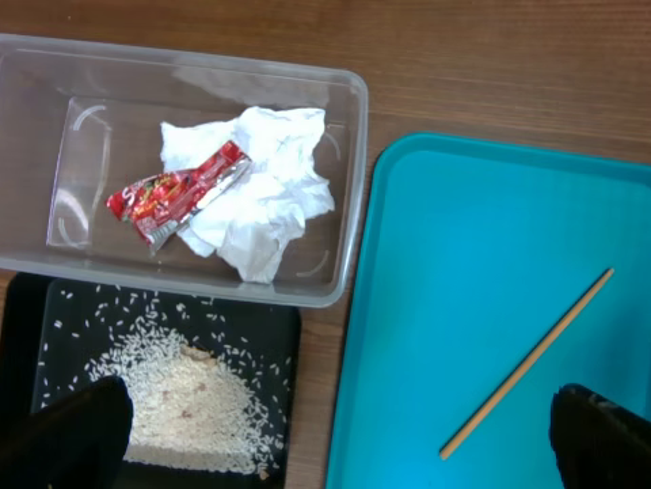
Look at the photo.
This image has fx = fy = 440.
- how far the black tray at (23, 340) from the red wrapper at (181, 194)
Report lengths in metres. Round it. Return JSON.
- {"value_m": 0.21}
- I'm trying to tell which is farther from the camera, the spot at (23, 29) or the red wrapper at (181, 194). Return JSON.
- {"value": "spot at (23, 29)"}
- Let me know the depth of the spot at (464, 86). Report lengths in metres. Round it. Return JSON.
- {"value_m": 0.44}
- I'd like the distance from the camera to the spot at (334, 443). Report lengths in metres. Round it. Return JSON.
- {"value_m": 0.41}
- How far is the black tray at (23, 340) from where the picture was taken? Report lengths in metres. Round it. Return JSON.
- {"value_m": 0.43}
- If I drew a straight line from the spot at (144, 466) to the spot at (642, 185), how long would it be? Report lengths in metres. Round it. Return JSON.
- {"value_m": 0.55}
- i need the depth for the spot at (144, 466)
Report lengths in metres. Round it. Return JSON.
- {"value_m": 0.43}
